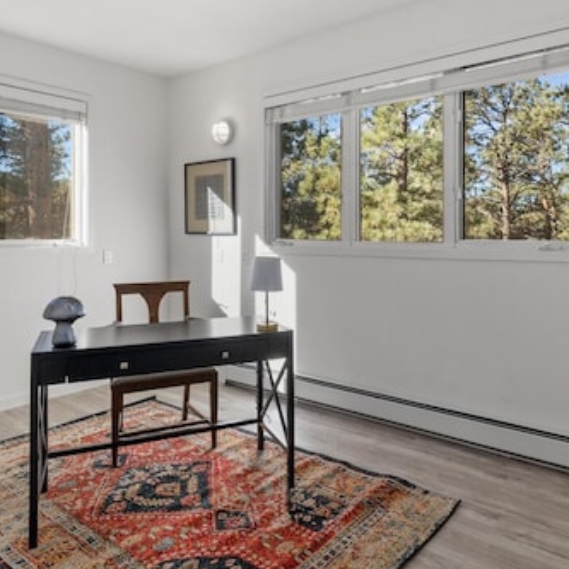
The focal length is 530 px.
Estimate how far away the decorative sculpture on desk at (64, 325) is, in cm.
227.7
